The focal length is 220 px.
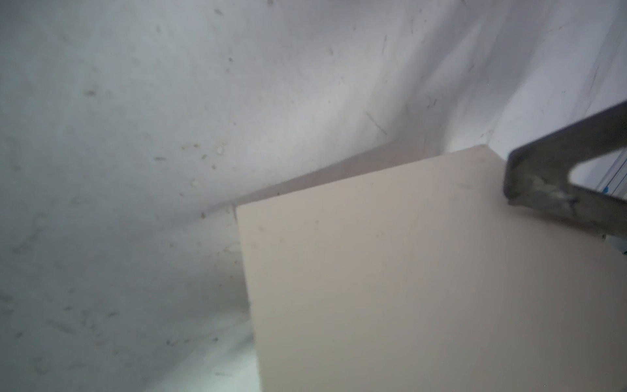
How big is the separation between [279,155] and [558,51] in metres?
0.19

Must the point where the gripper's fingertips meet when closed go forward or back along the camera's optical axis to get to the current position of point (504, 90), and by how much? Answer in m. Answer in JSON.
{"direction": "forward", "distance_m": 0.026}

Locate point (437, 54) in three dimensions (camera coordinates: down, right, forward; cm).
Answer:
(-5.6, 5.6, 9.4)

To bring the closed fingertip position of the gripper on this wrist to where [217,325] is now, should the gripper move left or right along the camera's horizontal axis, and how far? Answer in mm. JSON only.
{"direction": "left", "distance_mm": 34}

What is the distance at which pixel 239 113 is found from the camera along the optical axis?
0.07 m

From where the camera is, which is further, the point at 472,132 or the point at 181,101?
the point at 472,132

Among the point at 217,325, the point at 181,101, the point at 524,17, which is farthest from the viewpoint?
the point at 524,17

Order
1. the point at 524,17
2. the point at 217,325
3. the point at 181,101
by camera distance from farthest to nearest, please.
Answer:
the point at 524,17 > the point at 217,325 > the point at 181,101

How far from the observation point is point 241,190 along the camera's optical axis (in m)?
0.07

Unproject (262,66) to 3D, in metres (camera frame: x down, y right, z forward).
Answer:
(-0.036, -0.014, 0.067)

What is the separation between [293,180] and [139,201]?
0.05 meters

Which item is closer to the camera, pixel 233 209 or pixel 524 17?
pixel 233 209

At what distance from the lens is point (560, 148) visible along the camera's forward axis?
63mm

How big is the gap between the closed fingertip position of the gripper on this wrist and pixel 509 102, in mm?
155

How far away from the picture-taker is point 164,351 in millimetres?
76

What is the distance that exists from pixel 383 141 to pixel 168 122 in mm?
78

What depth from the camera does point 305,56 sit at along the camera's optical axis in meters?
0.07

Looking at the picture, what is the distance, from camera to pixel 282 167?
3.04 inches

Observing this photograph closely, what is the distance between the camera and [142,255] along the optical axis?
66 mm

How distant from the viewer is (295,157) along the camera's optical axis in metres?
0.08

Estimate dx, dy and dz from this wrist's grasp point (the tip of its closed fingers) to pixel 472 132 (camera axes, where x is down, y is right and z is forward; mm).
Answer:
(-81, 88, 23)

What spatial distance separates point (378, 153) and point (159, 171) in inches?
3.14

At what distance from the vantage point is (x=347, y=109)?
82 millimetres

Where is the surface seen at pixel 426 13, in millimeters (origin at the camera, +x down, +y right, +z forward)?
(-66, 47, 87)

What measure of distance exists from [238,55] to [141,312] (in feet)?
0.26
